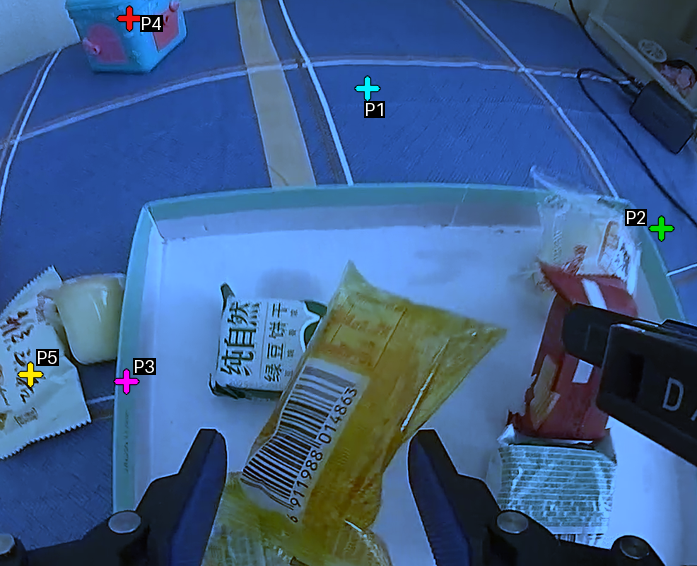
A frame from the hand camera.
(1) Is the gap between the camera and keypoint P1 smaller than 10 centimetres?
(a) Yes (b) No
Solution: b
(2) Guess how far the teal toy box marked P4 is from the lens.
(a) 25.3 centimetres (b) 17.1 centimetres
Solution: a
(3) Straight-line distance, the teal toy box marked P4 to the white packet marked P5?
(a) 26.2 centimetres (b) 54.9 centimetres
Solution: a
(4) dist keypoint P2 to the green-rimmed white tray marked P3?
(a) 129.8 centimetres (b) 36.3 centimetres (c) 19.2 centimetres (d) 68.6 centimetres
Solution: b
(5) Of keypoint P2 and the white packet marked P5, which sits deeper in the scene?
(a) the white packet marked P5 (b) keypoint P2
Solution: b
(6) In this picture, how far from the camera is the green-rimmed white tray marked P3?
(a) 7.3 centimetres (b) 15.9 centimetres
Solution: b
